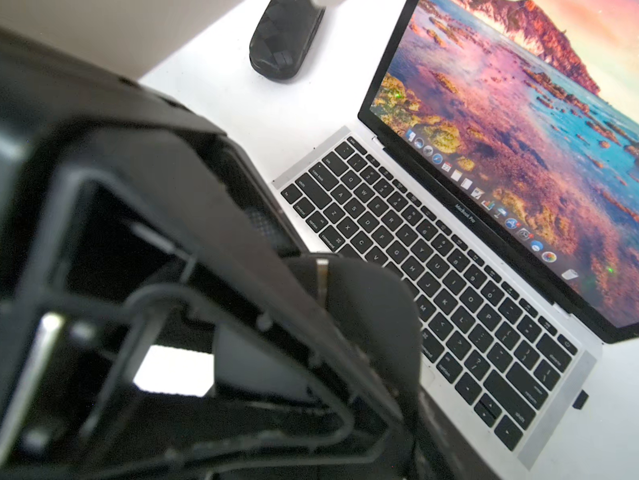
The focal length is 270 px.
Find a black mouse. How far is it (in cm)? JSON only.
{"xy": [286, 31], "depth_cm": 31.5}
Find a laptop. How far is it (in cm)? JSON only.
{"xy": [501, 181], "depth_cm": 23.1}
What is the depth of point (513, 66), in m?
0.19
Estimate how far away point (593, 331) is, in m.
0.23
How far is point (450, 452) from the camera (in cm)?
6.4
